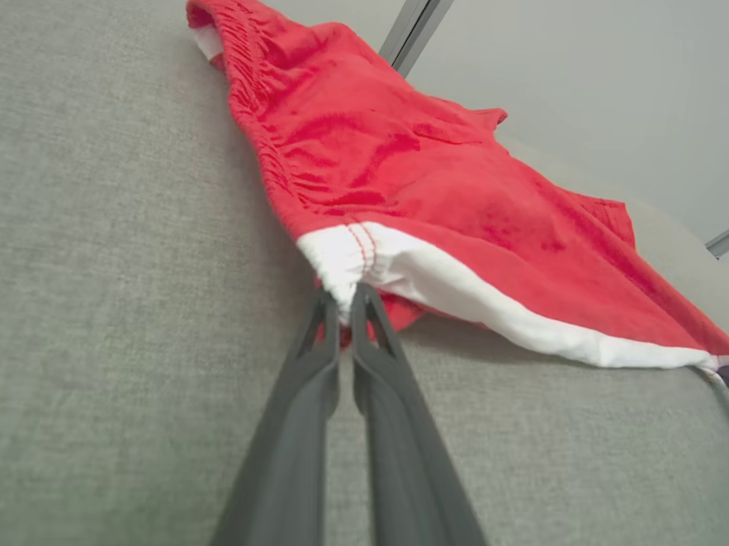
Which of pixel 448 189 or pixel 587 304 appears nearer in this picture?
pixel 448 189

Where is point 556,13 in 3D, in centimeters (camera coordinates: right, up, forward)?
(28.4, 38.3, 58.7)

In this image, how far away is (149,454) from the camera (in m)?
0.095

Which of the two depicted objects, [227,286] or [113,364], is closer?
[113,364]

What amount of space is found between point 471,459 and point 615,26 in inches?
28.95

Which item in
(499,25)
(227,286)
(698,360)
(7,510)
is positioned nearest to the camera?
(7,510)

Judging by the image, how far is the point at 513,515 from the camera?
0.434 ft

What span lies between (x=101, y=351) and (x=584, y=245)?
0.835ft

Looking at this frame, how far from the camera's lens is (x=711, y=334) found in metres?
0.256

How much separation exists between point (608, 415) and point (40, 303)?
21.6 centimetres

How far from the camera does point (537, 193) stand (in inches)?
9.91

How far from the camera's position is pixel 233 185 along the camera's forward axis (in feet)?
0.511

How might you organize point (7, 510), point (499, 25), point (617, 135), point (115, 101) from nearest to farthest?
point (7, 510) < point (115, 101) < point (499, 25) < point (617, 135)

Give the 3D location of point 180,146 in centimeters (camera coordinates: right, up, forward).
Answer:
(-7.2, 5.0, 15.7)

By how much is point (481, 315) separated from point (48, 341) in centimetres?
12.8

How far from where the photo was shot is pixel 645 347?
0.719 ft

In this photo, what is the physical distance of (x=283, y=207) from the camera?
0.430 feet

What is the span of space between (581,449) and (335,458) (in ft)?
0.355

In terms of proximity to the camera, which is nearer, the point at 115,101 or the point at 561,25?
the point at 115,101

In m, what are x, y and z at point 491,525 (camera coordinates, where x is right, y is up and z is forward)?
(0.040, -0.079, 0.127)

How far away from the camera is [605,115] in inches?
28.60

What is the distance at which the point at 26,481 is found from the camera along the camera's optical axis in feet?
0.267

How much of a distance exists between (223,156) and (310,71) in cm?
7.4
